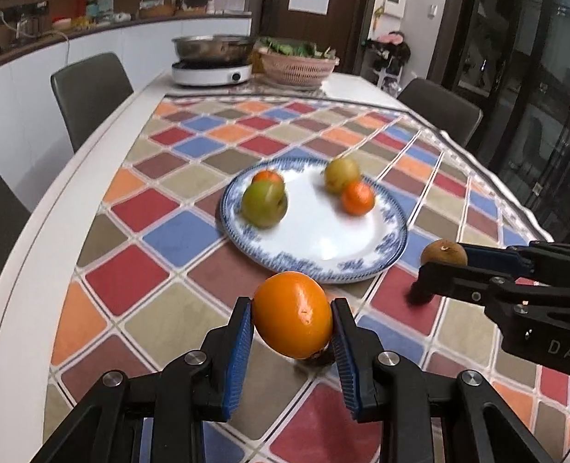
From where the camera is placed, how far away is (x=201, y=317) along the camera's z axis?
0.217 metres

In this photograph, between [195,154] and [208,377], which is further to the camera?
[195,154]

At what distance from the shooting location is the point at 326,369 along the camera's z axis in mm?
195

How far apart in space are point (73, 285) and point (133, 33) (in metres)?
1.918

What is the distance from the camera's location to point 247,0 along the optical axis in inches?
59.78

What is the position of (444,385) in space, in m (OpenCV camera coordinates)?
(0.046, 0.045, 0.064)

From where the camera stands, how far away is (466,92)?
1.676 metres

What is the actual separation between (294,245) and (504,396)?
26.4 centimetres

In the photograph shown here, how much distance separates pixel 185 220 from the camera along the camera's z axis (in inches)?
11.80

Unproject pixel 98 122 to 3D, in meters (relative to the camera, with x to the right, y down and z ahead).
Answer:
(-0.544, -0.319, 0.651)

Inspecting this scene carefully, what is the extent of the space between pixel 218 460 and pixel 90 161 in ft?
1.490

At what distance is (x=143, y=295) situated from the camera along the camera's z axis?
22.2cm

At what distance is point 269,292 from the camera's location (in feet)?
0.350

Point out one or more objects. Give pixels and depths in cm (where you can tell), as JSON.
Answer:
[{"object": "blue-rimmed plate", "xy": [318, 264], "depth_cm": 26.0}, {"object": "dark plum", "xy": [318, 359]}]

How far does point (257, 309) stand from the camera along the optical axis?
0.350 feet

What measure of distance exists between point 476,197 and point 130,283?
542 mm

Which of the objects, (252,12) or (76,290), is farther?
(252,12)

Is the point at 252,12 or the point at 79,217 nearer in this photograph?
the point at 79,217
